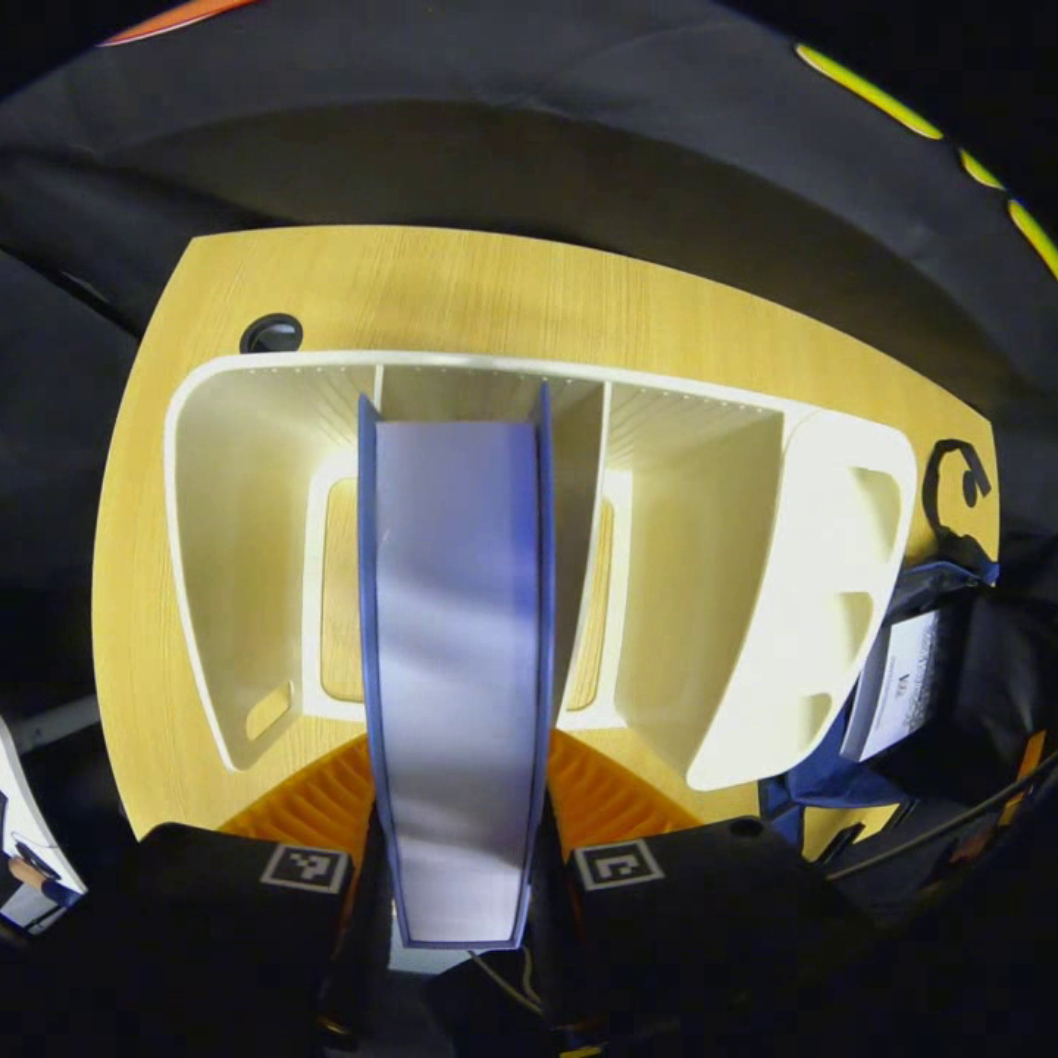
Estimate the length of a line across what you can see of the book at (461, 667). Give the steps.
True size ≈ 3.9 cm
Edges: (363, 667), (551, 667)
Size in pixels = 551 - 363 = 188 px
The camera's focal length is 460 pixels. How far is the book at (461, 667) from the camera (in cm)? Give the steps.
Distance from the camera = focal length × true size / size in pixels = 460 × 3.9 / 188 = 9.5 cm
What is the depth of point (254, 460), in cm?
20.7
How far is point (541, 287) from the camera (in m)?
0.320
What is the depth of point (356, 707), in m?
0.306
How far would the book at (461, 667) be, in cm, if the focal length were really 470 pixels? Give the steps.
Distance from the camera = focal length × true size / size in pixels = 470 × 3.9 / 188 = 9.8 cm
